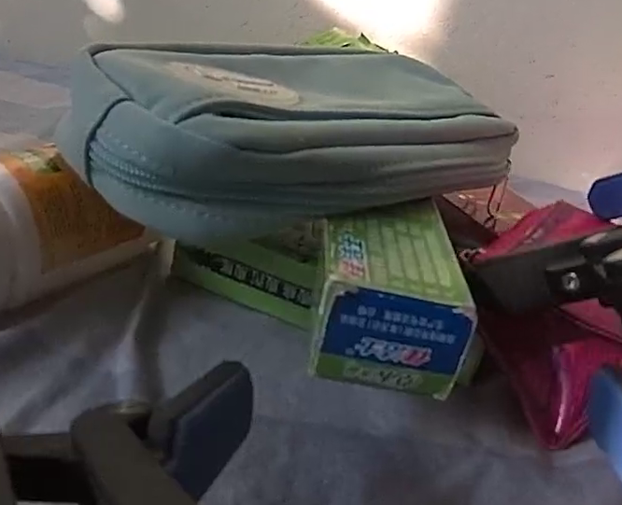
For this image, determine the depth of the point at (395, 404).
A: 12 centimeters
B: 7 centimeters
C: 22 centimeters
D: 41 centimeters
C
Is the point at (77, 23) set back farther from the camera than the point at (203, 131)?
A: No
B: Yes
B
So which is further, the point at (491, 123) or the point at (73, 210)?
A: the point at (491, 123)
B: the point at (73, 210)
A
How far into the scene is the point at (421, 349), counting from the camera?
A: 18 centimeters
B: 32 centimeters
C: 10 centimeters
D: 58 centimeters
A
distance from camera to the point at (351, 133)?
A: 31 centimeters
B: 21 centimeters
B
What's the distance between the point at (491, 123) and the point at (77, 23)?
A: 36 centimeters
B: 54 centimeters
A
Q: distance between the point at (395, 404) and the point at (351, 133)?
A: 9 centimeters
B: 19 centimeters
A
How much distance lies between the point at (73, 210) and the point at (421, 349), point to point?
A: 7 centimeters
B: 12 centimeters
B
